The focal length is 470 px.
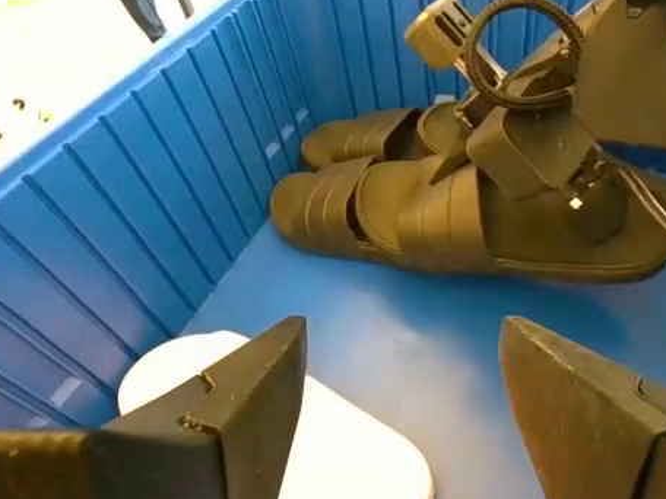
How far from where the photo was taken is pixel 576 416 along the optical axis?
7.3cm

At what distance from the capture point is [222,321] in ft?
1.414

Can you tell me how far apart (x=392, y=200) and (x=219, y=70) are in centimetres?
18.2

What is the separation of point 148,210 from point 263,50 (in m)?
0.189

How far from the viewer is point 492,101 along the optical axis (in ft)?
0.852

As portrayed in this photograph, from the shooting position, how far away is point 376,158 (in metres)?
0.448

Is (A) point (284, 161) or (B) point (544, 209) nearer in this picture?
(B) point (544, 209)

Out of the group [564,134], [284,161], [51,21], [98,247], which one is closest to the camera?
[564,134]

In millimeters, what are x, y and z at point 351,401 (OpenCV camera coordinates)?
(14, 115, 354)

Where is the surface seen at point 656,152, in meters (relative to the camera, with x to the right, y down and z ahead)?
(0.291, -0.088, 0.406)

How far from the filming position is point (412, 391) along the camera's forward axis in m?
0.349

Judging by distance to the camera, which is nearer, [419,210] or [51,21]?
[419,210]

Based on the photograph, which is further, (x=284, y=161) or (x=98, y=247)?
(x=284, y=161)

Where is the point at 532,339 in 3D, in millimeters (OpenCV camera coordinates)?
(38, 17, 88)

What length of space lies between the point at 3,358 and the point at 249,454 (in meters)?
0.306

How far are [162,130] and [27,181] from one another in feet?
0.343

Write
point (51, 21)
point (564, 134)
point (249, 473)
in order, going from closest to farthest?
point (249, 473)
point (564, 134)
point (51, 21)

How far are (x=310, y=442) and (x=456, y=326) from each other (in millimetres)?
148

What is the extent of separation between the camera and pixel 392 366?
367 millimetres

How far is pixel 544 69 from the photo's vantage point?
0.259m

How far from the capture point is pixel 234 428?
63 millimetres

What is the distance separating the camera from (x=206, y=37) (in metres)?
0.383

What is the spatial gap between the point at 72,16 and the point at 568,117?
4.645 metres
